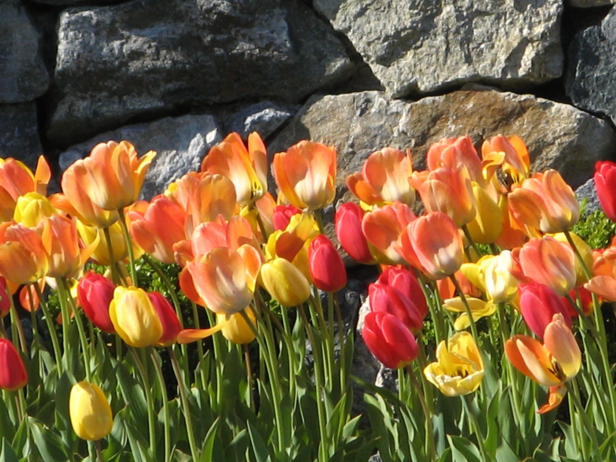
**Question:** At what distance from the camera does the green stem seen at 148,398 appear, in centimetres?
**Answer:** 139.7 centimetres

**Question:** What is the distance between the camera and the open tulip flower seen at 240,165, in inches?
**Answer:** 62.2 inches

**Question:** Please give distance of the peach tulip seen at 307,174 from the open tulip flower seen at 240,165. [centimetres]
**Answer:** 7.6 centimetres

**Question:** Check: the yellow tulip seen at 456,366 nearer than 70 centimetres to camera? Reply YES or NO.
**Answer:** NO

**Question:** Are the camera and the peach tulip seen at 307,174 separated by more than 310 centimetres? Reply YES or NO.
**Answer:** NO

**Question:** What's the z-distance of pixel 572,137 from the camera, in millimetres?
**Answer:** 2340 millimetres

